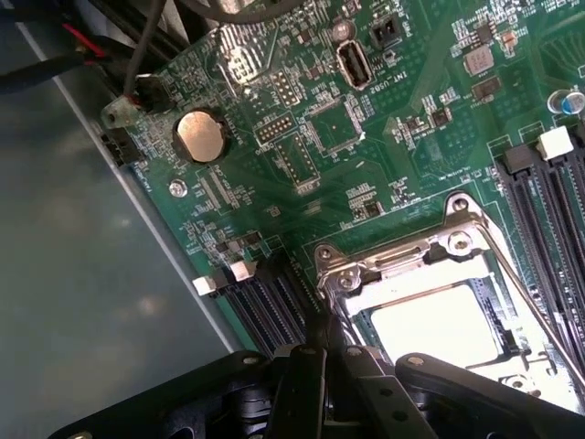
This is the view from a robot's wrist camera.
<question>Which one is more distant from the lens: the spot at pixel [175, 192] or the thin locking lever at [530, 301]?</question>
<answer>the spot at pixel [175, 192]</answer>
